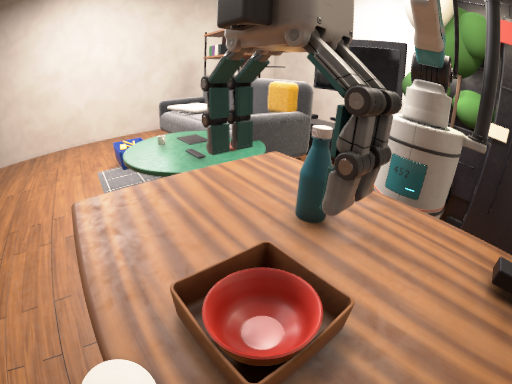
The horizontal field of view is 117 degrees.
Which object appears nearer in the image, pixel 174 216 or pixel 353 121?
pixel 353 121

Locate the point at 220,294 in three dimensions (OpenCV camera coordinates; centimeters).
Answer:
(-3.6, 10.4, 23.7)

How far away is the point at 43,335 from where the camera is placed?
769mm

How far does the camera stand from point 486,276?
28.8 cm

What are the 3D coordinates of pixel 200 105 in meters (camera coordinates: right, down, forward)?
(-0.809, -1.261, 3.444)

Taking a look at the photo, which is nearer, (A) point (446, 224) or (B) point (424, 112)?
(A) point (446, 224)

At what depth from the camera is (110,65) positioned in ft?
11.647

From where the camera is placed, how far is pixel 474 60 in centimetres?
117.0

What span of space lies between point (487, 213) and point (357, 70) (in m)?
2.104

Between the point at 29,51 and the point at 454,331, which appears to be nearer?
the point at 454,331

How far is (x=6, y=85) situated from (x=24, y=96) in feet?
1.414

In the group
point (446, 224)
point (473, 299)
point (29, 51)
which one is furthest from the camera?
point (29, 51)

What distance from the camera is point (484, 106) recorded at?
0.508m

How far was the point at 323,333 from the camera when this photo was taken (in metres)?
0.191

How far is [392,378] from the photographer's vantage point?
0.178 metres

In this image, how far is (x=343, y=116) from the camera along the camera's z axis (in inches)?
4.60

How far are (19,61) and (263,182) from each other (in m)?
4.796

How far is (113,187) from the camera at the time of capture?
2232mm

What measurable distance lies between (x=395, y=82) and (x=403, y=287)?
281.3 centimetres

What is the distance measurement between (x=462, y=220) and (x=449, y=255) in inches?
79.01

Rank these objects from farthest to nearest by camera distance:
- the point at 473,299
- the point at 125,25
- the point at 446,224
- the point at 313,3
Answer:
1. the point at 125,25
2. the point at 446,224
3. the point at 473,299
4. the point at 313,3

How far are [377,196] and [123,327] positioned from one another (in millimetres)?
569

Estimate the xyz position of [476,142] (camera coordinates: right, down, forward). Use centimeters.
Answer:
(68.5, -15.4, 55.4)
